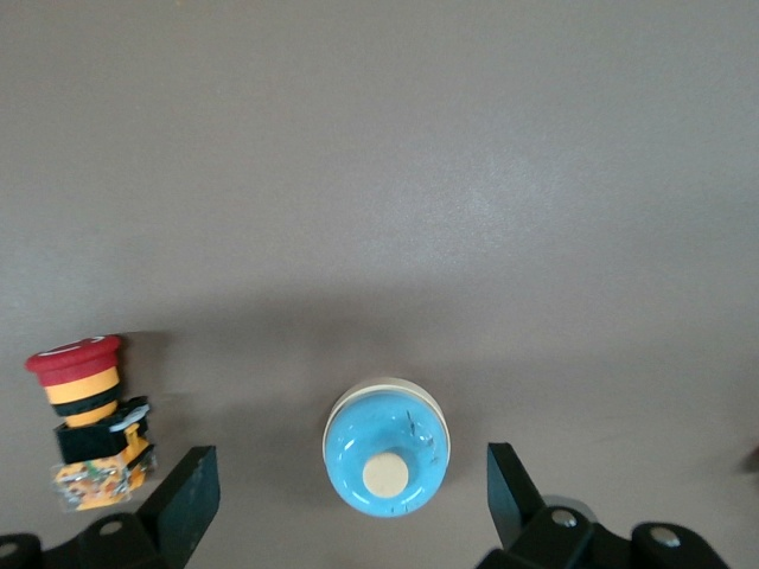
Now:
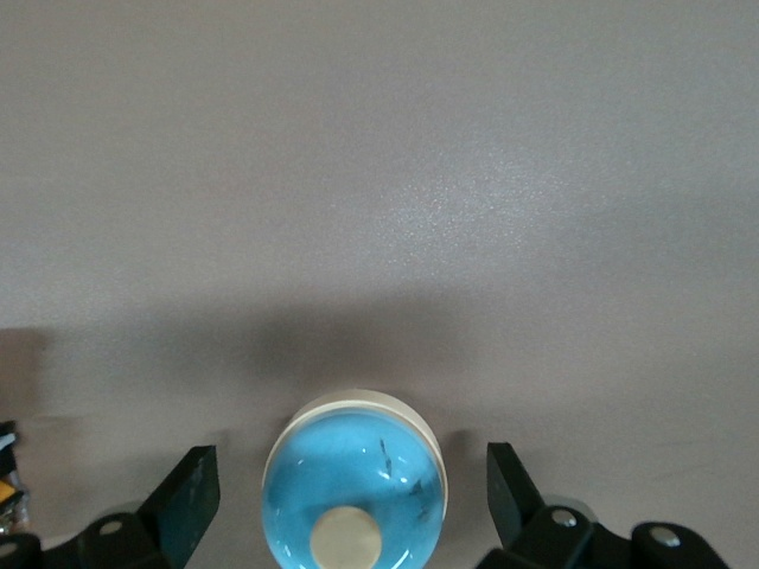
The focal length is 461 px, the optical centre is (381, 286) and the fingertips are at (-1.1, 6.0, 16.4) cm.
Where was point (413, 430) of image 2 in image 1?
[426, 405]
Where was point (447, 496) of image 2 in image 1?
[450, 448]
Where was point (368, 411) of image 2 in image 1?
[395, 392]
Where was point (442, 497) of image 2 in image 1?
[447, 449]
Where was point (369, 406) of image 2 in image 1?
[396, 388]
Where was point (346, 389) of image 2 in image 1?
[379, 377]
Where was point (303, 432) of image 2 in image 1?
[352, 406]
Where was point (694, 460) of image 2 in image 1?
[622, 429]
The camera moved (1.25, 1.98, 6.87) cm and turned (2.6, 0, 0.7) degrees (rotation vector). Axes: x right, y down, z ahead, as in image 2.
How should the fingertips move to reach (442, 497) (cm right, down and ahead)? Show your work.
In image 1: (447, 449)
Lens distortion: small
With the camera's turn undone = (447, 449) rotated by (-2.6, 0, -0.7) degrees = (450, 472)
Disparity in y = 472 - 497 = -25 px
Pixels from centre = 472 - 286 = 186 px
Depth = (focal length × move down - pixels from centre × move ahead) / disparity = (461 × 1.98 - 186 × 6.87) / (-25) = (912.78 - 1277.82) / (-25) = -365.04 / (-25) = 14.6 cm
Right of the camera = (x - centre x) × depth / focal length = (442 - 381) × 14.6 / 461 = 1.9 cm
Down from the camera = (y - centre y) × depth / focal length = (497 - 286) × 14.6 / 461 = 6.7 cm
From the fingertips = (right, down, depth) - fingertips = (1.9, 6.7, 14.6) - (-1.1, 6.0, 16.4) = (3.0, 0.7, -1.8) cm
Would the fingertips close on that exact spot? maybe
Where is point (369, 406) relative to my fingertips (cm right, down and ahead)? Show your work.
In image 1: (396, 388)
Lens distortion: small
With the camera's turn undone = (396, 388) rotated by (-2.6, 0, -0.7) degrees = (398, 410)
Disparity in x = 398 - 369 = 29 px
Pixels from centre = 398 - 381 = 17 px
Depth = (focal length × move right - pixels from centre × move ahead) / disparity = (461 × 1.25 - 17 × 6.87) / 29 = (576.25 - 116.79) / 29 = 459.46 / 29 = 15.8 cm
Right of the camera = (x - centre x) × depth / focal length = (369 - 381) × 15.8 / 461 = -0.4 cm
Down from the camera = (y - centre y) × depth / focal length = (406 - 286) × 15.8 / 461 = 4.1 cm
From the fingertips = (right, down, depth) - fingertips = (-0.4, 4.1, 15.8) - (-1.1, 6.0, 16.4) = (0.7, -1.9, -0.6) cm
Would the fingertips close on that exact spot? no
